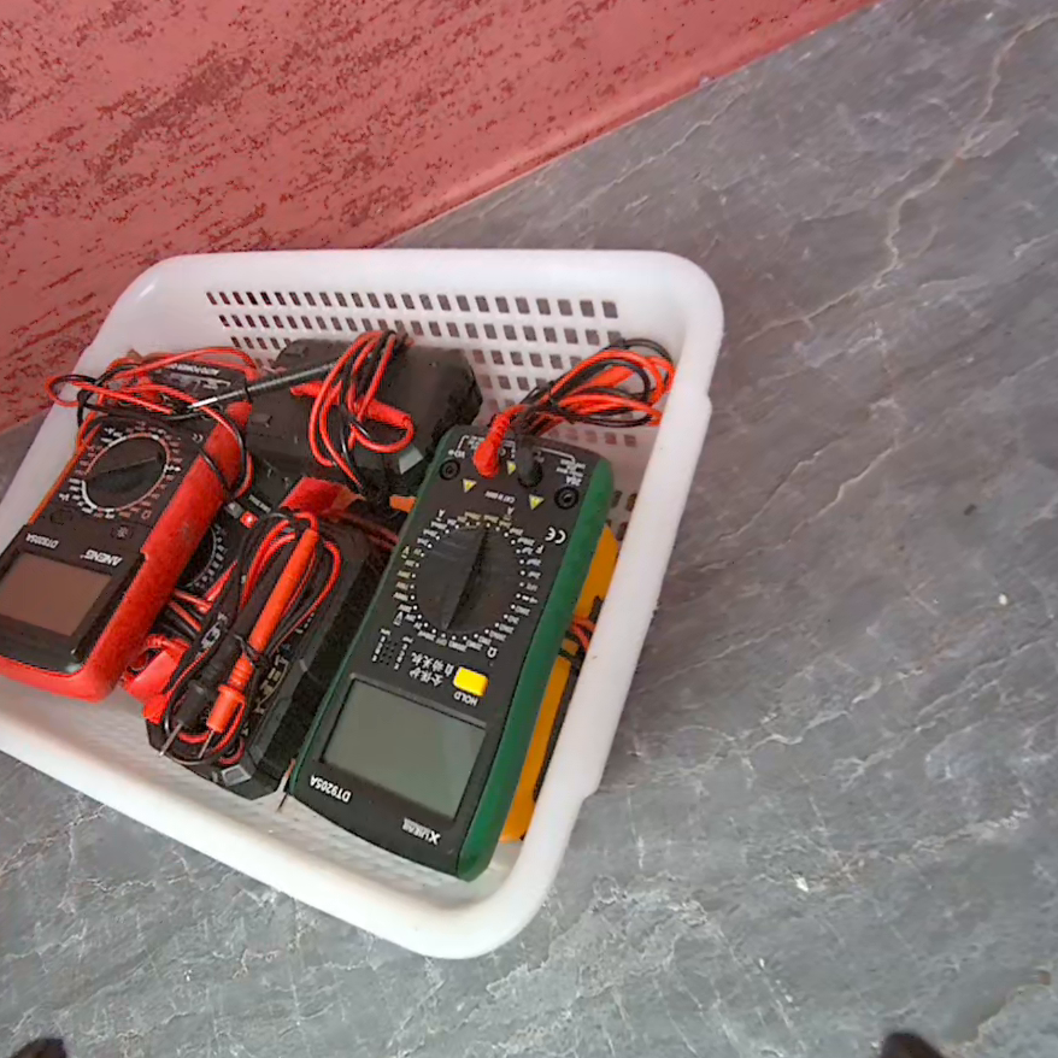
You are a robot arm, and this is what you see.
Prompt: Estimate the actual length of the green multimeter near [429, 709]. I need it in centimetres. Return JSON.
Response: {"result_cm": 16.4}

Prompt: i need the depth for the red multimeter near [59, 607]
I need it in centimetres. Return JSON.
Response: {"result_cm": 37.7}

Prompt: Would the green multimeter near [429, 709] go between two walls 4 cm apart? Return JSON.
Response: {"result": false}

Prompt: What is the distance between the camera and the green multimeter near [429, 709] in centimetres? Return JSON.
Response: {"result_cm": 32.1}

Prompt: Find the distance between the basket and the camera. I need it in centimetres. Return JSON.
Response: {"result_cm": 36.8}

